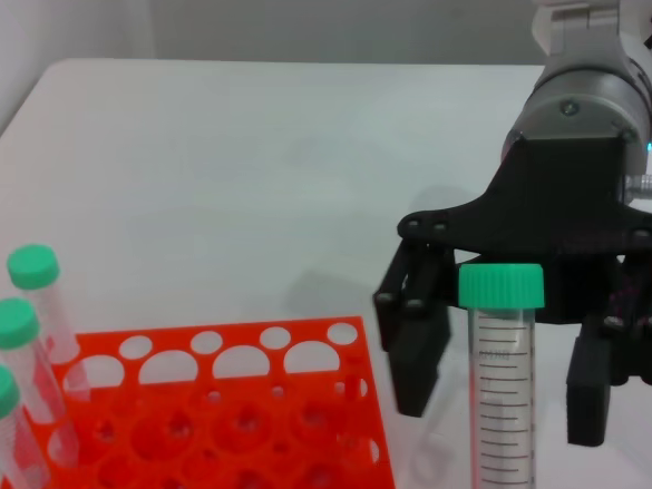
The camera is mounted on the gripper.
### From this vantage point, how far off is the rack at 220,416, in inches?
13.9 inches.

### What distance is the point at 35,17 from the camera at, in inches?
28.2 inches.

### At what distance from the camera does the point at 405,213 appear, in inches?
21.5 inches.

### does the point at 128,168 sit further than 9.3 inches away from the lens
Yes.

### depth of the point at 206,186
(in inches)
22.3 inches.

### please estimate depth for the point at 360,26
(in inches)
42.3 inches.

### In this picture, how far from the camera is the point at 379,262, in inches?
19.6 inches.

